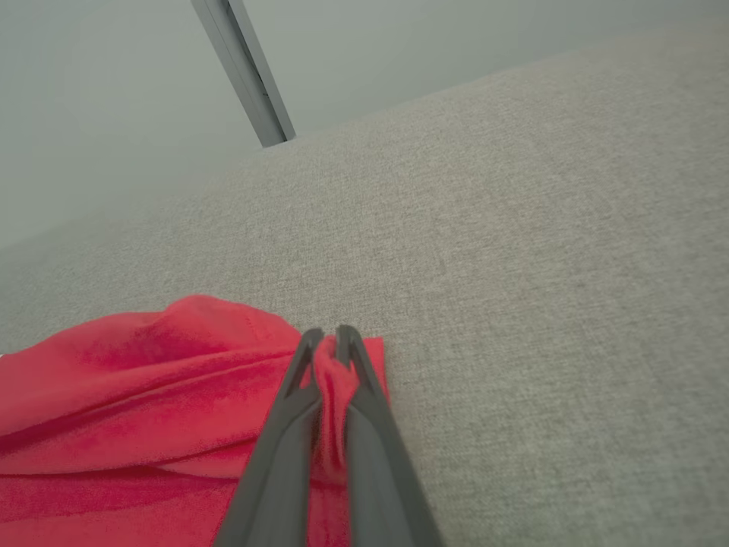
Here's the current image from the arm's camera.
the camera and point (173, 194) less than 10 centimetres apart? Return a boolean. False
If I'm looking through this camera, how far away is point (694, 91)? Give it in cm. Just the number. 22.0
Relative to the camera, is point (129, 49) nearer than point (532, 184)? Return a boolean. False
